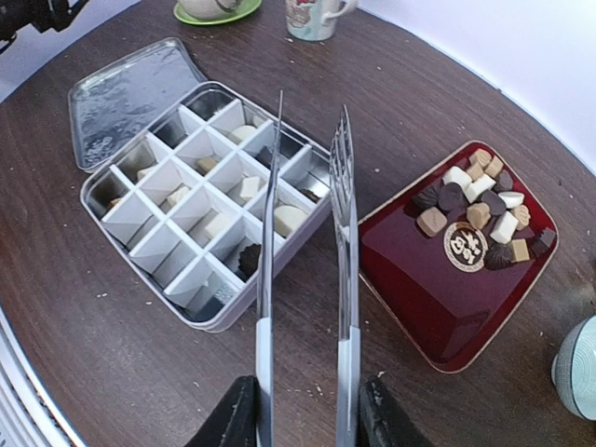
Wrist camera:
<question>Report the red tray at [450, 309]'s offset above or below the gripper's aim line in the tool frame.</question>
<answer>You'd move 10.2 centimeters down.</answer>
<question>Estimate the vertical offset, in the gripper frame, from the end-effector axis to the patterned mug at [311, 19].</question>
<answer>Move the gripper 19.4 centimeters up.</answer>
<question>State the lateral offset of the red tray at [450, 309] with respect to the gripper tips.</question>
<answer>14.1 centimeters to the right, approximately.</answer>
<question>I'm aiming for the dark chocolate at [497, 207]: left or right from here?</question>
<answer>Right, as far as I can tell.</answer>
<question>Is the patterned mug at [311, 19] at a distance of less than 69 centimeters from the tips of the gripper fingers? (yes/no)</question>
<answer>Yes.</answer>
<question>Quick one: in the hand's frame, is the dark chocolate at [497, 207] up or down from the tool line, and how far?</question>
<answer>It's 2.0 centimeters down.</answer>
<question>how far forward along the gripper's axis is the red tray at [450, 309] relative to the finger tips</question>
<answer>Still 15.5 centimeters.</answer>
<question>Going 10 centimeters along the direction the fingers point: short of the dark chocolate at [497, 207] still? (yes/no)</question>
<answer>Yes.</answer>
